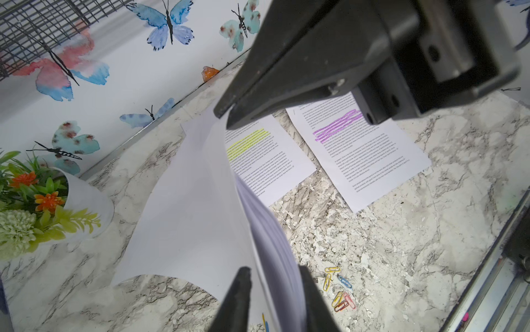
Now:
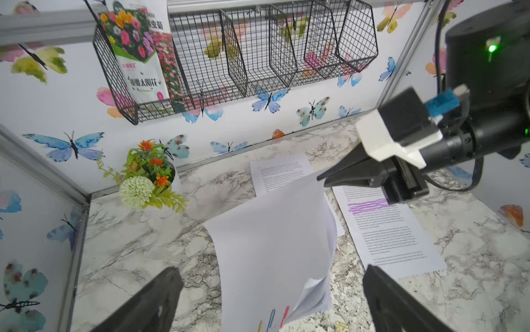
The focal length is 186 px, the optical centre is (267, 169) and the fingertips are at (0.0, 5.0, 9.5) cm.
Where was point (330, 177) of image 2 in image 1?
[240, 104]
